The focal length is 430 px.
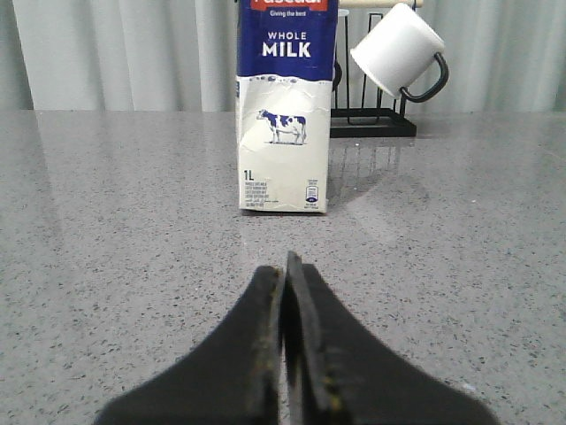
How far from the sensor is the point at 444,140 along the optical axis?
588 mm

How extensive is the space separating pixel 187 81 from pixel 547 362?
0.68 m

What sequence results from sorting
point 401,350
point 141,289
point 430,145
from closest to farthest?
point 401,350
point 141,289
point 430,145

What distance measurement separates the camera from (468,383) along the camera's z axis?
20.1 centimetres

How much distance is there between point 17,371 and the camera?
21.0cm

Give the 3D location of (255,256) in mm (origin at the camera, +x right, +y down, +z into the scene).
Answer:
(-20, 45, 306)

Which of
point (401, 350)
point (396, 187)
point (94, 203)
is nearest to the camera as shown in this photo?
point (401, 350)

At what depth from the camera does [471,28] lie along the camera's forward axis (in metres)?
0.71

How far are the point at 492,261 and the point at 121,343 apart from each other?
24.0 cm

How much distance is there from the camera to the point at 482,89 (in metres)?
0.74

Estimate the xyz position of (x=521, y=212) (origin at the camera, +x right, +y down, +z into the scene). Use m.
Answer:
(0.203, 0.016, 0.373)

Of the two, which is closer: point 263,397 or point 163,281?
point 263,397

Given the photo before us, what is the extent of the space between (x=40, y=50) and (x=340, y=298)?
0.68 m

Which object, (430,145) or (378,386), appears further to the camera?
(430,145)

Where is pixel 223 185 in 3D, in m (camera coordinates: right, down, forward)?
(-0.061, -0.007, 0.436)

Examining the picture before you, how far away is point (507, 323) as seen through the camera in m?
0.24

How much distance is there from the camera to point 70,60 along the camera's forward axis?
0.72 m

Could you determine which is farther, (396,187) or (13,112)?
(13,112)

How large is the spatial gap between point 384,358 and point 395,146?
514 mm

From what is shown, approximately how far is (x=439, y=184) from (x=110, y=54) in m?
0.58

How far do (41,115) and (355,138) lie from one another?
52.9 centimetres

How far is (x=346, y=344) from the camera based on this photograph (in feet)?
0.25

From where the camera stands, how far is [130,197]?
408mm
